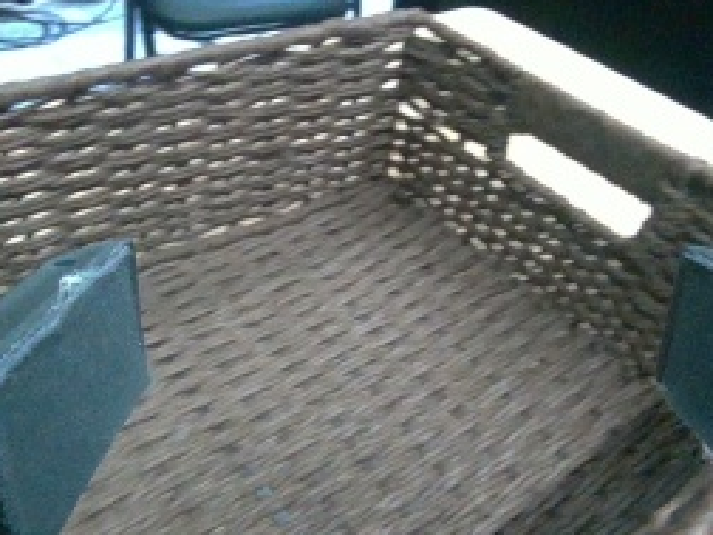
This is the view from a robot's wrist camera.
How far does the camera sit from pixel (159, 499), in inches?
9.6 in.
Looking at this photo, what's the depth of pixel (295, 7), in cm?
109.4 cm.
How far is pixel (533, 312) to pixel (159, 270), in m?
0.205 m.
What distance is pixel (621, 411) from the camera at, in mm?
299 mm.
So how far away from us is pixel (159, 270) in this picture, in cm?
33.2 cm.
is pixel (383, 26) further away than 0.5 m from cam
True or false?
False.
